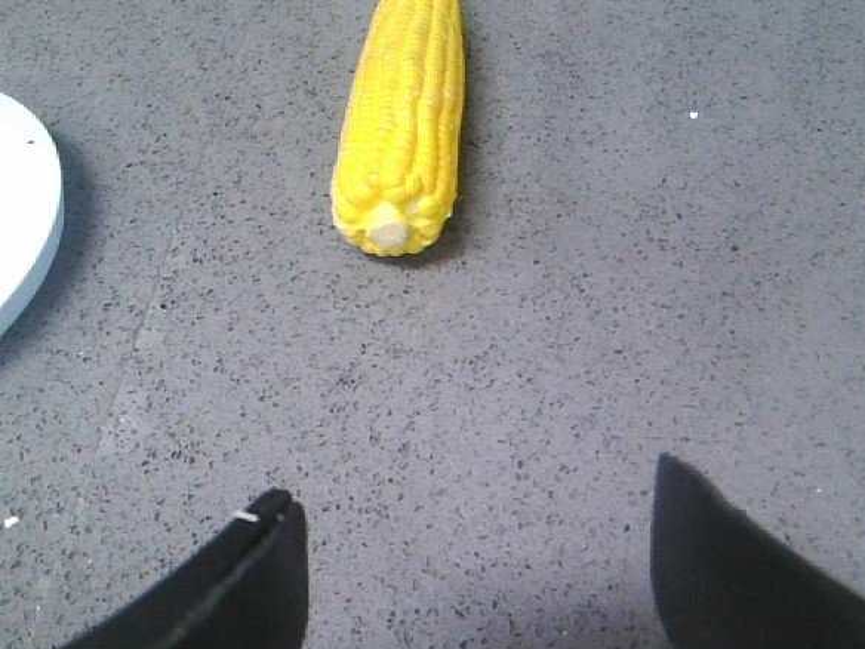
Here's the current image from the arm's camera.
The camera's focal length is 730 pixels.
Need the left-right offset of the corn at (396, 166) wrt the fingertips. Left: 1.2 inches.
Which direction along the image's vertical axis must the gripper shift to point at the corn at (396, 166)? Up.
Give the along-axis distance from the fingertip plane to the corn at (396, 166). 6.9 inches.
